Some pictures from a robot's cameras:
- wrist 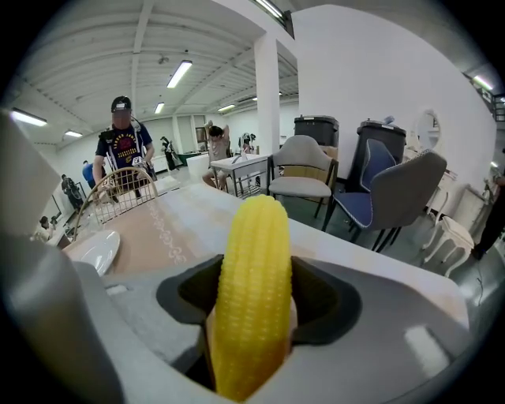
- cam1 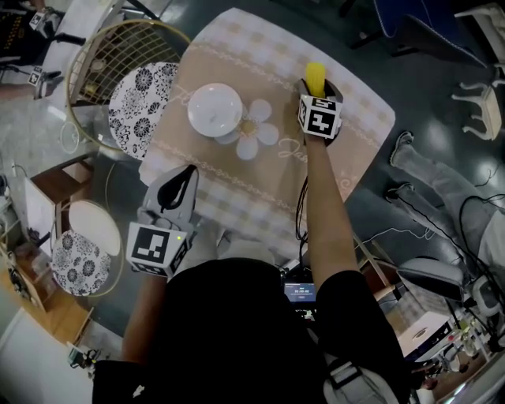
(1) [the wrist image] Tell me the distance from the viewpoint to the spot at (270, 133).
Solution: 149 centimetres
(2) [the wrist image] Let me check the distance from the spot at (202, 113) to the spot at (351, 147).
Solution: 622 centimetres
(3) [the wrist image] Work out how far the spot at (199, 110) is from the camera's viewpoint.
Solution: 468 centimetres
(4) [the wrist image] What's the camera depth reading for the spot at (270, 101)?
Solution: 128 centimetres
